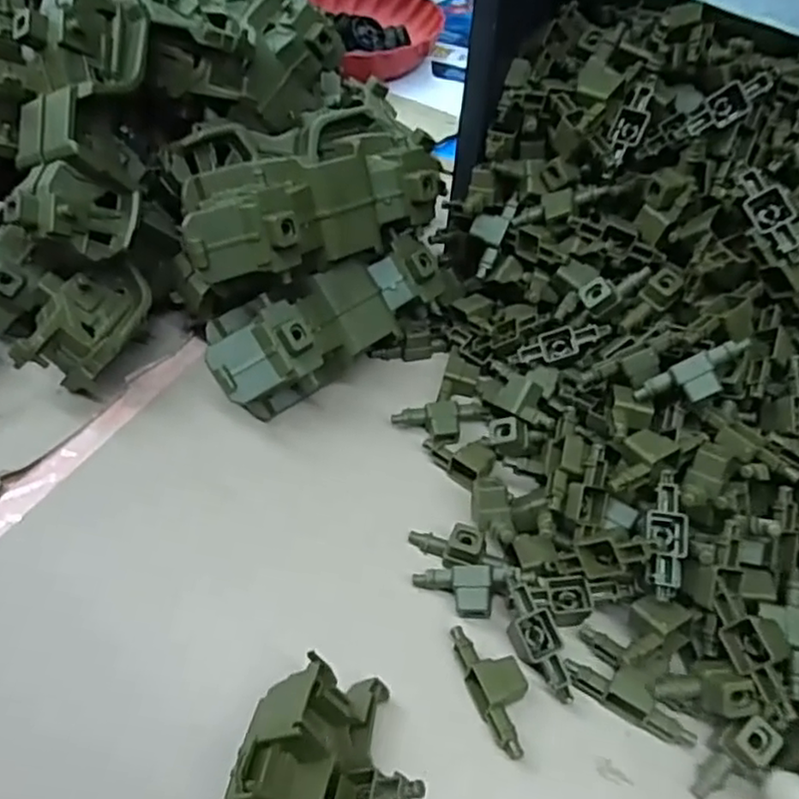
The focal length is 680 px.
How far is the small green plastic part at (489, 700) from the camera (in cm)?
34.9
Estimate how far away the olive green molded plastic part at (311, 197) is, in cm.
44.7
